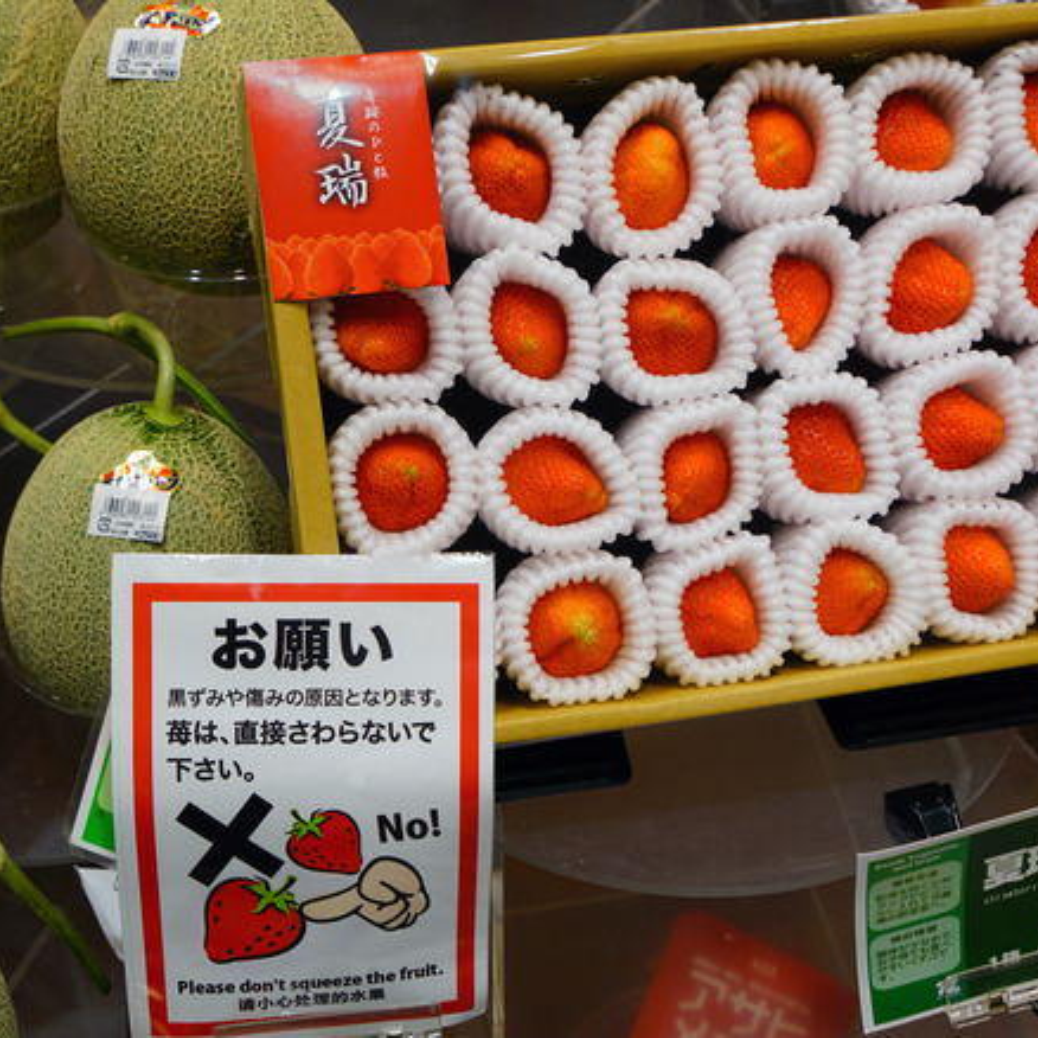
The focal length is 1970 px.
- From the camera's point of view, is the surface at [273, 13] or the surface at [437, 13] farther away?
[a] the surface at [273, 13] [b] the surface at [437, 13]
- b
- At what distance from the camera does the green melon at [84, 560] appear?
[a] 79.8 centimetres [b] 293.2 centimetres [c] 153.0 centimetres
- a
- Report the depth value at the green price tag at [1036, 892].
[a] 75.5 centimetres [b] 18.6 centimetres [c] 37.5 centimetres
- a
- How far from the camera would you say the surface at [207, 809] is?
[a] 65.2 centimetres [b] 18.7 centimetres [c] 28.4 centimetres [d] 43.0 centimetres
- a
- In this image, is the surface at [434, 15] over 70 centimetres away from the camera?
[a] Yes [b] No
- a
